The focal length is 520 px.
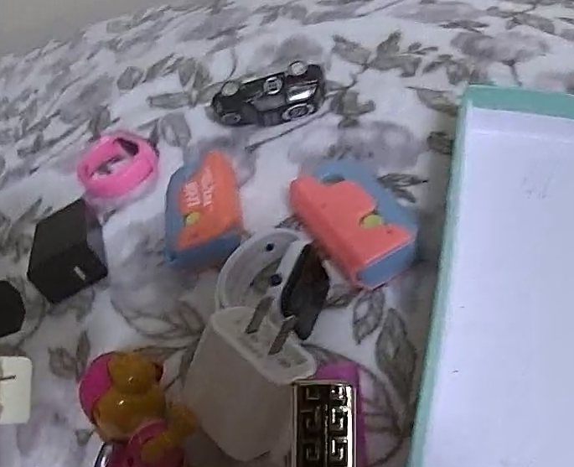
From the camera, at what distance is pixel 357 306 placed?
0.23m

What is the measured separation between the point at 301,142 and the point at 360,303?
0.13 metres

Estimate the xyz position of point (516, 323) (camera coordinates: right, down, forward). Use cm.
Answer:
(9.7, 3.4, 20.1)

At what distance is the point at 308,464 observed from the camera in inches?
4.41

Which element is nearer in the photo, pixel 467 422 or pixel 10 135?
pixel 467 422

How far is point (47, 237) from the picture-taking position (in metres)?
0.29

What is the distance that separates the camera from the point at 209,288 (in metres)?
0.26

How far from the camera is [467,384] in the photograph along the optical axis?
0.19 m

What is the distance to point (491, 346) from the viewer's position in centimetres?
19.7

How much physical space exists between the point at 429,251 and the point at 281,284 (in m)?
0.08

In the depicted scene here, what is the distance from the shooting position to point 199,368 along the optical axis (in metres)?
0.19

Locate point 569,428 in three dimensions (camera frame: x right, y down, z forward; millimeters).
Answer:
(109, 69, 165)

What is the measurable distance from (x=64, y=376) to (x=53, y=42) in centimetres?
57.7

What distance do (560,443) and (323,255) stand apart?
5.50 inches

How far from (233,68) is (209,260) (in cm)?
20.1

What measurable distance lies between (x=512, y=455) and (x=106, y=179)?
29.0 centimetres

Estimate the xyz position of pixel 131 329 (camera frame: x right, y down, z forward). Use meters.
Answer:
(-0.081, 0.047, 0.257)

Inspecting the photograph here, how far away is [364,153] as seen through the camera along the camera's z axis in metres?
0.30

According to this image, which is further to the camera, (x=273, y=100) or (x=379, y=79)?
(x=379, y=79)

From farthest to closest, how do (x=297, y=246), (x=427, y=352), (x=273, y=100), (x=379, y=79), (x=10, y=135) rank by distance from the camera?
1. (x=10, y=135)
2. (x=379, y=79)
3. (x=273, y=100)
4. (x=297, y=246)
5. (x=427, y=352)

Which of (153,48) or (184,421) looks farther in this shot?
(153,48)

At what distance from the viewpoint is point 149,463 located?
0.590 ft

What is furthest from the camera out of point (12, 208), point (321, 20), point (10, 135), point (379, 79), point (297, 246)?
point (10, 135)
